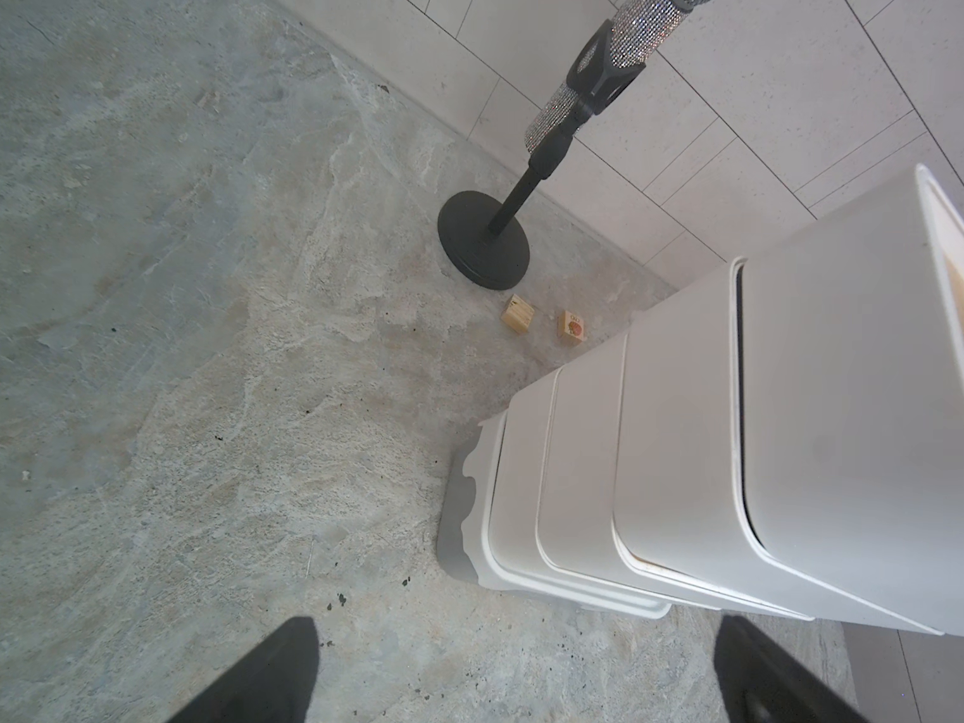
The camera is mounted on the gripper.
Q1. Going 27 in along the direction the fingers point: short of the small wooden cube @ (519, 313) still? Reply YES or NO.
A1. NO

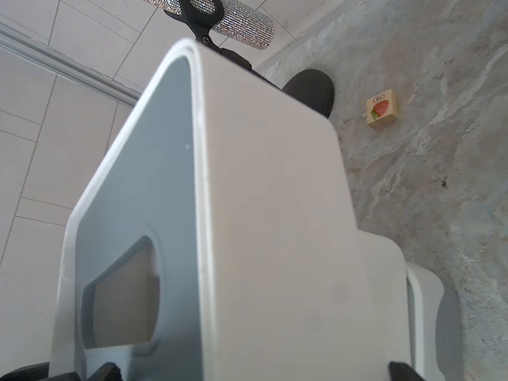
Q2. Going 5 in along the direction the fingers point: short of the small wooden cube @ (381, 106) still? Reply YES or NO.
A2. YES

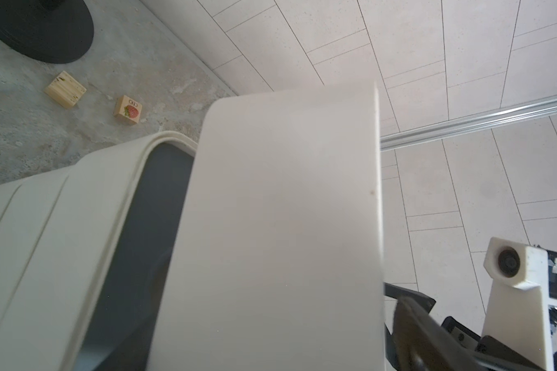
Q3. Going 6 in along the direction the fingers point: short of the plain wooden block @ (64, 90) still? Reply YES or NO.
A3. YES

